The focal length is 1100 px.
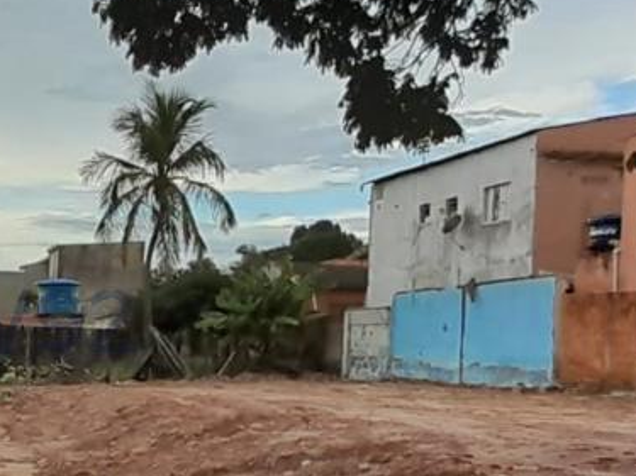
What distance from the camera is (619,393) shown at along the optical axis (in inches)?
675

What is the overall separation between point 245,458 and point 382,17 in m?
3.79

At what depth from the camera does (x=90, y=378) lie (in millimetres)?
21275

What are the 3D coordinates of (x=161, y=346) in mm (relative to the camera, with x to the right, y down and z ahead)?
(-3173, 2211, 22528)

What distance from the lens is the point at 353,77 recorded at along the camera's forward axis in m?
4.64

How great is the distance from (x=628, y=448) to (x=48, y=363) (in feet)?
53.5

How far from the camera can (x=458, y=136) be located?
477 centimetres

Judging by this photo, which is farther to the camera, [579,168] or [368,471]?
[579,168]

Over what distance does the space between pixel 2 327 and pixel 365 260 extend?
15.7 meters

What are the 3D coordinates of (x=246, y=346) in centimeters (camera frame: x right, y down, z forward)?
(-149, 222, 2294)

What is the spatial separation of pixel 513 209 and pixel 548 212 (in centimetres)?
90

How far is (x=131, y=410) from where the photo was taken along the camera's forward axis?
38.1ft

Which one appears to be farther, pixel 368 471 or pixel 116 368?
pixel 116 368

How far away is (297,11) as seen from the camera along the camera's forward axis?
459 centimetres

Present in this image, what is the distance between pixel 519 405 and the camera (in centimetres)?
1423

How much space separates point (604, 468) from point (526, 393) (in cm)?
1104

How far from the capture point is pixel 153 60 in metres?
4.67

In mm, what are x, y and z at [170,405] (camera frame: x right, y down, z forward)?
(-1505, 1725, 11307)

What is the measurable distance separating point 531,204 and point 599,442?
16351mm

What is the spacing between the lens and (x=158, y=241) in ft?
71.3
